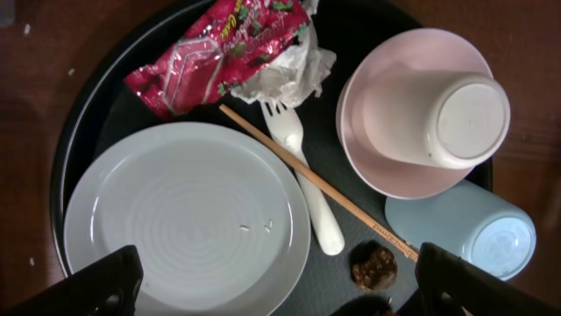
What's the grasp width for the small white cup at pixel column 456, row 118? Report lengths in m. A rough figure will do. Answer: 0.06 m
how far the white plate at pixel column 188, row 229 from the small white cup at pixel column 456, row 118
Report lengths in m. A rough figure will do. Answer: 0.21 m
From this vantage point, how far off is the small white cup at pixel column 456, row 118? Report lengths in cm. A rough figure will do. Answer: 16 cm
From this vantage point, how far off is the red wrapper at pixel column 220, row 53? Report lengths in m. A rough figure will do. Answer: 0.20 m
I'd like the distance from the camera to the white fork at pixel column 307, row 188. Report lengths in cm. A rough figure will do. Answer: 24 cm
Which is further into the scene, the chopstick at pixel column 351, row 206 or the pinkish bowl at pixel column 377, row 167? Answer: the chopstick
